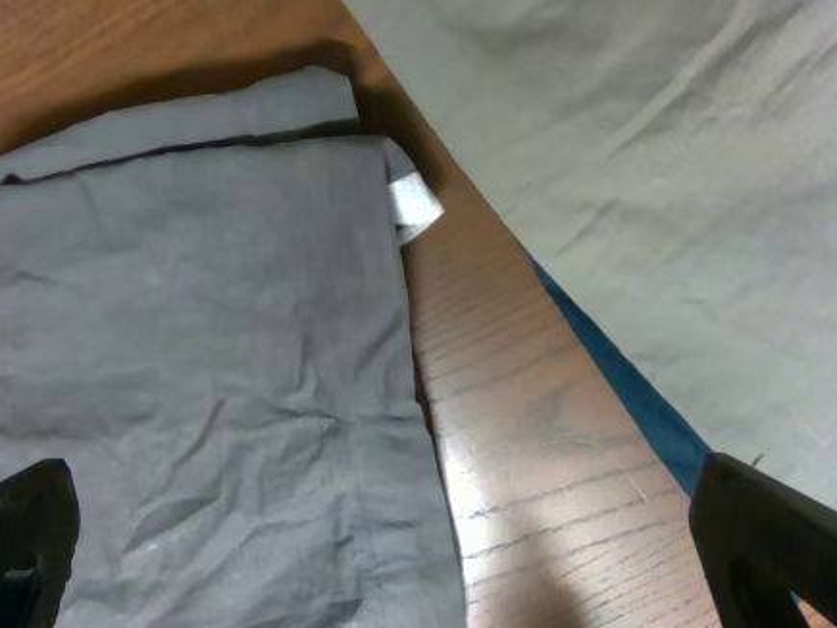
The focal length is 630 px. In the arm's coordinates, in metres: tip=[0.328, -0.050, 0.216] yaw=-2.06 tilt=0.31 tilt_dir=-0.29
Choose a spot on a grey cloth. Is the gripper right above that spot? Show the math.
Grey cloth: pixel (135, 318)
Going straight down, the gripper lands at: (409, 292)
Error right in the image ~ -0.147 m
Error up in the image ~ -0.018 m
Image right, in the arm's axes = (cos(yaw), sin(yaw)) = (cos(-2.06), sin(-2.06)) = (-0.470, -0.883)
Image up, in the arm's axes = (-sin(yaw), cos(yaw)) = (0.883, -0.470)
Move = error right * image right + error up * image up = -0.147 * (-0.470, -0.883) + (-0.018) * (0.883, -0.470) = (0.053, 0.138) m
Target = tip + move = (0.328, -0.050) + (0.053, 0.138) = (0.381, 0.088) m
Length of the move = sqrt(0.053**2 + 0.138**2) = 0.148 m
Lined up (within 0.02 m)? 0.148 >= 0.02, so no
